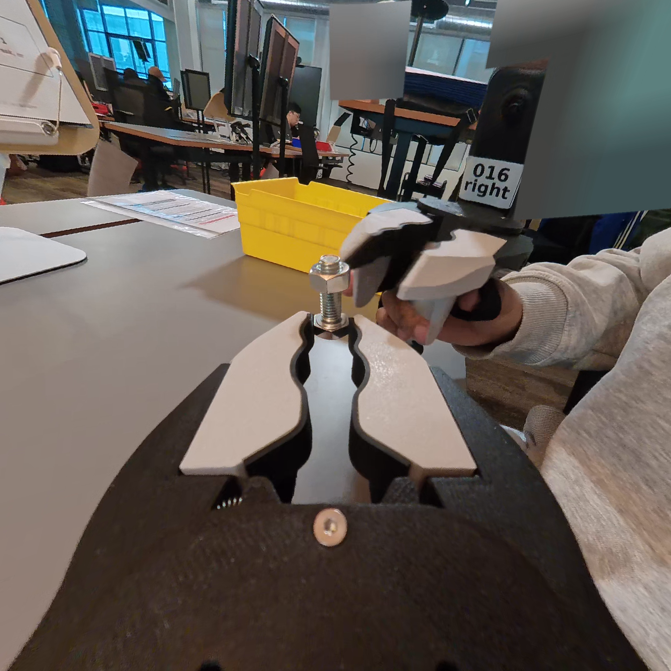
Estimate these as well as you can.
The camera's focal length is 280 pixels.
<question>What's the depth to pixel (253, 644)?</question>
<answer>0.038 m</answer>
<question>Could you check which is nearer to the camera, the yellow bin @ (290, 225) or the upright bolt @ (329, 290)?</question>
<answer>The upright bolt</answer>
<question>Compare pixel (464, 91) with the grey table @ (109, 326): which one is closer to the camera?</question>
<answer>The grey table @ (109, 326)</answer>
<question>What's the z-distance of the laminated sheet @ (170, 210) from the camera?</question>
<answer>0.589 m</answer>
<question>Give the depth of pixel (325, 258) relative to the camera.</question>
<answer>0.119 m</answer>
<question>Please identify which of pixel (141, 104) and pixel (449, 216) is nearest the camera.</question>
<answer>Pixel (449, 216)</answer>
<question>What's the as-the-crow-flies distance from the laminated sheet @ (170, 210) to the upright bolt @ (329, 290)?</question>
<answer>0.632 m</answer>
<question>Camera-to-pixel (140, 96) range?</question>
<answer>2.840 m</answer>
